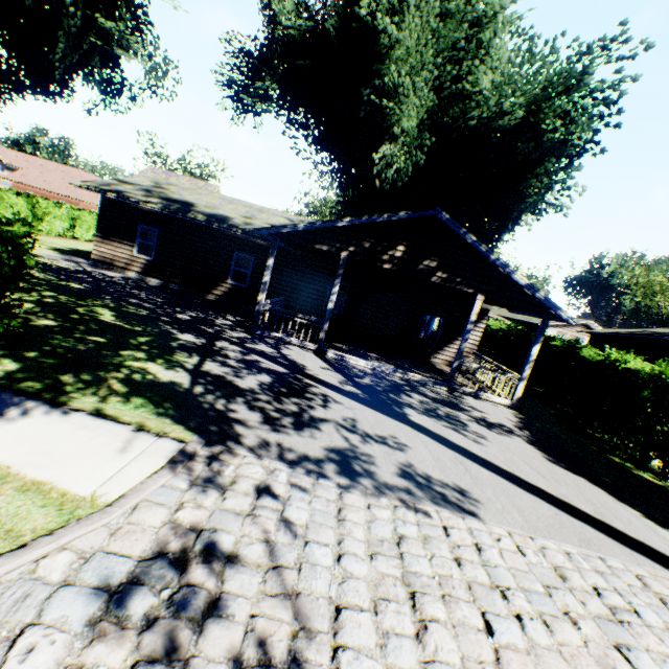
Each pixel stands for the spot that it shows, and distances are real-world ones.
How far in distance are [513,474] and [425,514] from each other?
322 cm

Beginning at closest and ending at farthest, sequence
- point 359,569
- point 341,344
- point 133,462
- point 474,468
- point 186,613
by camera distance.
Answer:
1. point 186,613
2. point 359,569
3. point 133,462
4. point 474,468
5. point 341,344

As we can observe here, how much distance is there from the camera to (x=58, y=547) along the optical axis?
108 inches

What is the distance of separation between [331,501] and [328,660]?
1848mm

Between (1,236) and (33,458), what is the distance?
4.04m

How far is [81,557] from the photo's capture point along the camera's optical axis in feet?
8.91

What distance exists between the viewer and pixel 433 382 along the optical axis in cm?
1224

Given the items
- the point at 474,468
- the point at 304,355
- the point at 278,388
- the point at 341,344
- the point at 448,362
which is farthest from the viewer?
the point at 448,362

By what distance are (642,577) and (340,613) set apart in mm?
4649

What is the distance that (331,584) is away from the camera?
10.1ft

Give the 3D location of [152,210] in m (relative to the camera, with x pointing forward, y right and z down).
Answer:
(16.69, -9.10, -6.18)

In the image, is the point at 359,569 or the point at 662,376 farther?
the point at 662,376

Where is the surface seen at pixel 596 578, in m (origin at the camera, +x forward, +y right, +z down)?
(4.29, 3.36, 3.13)

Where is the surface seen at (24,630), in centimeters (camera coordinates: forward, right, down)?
(218, -202, 193)

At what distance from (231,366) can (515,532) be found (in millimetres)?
6544

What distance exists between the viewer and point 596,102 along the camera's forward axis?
1451 centimetres

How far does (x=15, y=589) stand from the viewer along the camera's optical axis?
2.39 meters

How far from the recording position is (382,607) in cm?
300

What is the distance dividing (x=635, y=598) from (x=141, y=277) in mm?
19769

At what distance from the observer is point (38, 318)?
7.77 m

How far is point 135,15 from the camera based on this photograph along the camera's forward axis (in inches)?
730

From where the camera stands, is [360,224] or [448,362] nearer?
[360,224]
